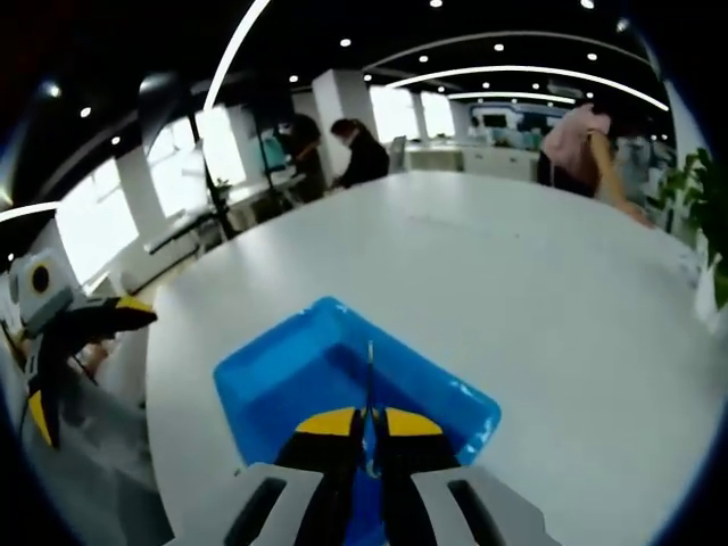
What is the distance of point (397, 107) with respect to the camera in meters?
3.863

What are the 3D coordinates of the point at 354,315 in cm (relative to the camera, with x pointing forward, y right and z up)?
(18.6, -1.0, -1.9)

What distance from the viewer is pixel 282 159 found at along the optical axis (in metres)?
1.596

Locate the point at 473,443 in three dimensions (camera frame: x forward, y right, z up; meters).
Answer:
(0.094, 0.053, -0.075)

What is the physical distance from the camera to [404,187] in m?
0.759

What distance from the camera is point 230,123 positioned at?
2676 mm

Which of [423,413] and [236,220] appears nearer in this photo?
[423,413]

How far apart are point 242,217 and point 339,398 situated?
266.3 centimetres

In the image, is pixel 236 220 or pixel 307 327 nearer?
pixel 307 327

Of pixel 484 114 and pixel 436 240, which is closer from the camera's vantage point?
pixel 436 240

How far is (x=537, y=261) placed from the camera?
29.0cm

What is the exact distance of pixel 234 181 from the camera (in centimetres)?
316.4

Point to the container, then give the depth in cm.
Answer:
(307, 364), 21.3 cm

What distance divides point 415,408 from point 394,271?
0.673 ft

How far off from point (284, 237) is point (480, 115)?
5.594 m

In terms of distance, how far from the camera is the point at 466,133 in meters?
4.338

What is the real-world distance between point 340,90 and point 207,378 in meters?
4.256

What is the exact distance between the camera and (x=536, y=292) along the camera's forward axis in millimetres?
239

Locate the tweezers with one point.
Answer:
(371,369)
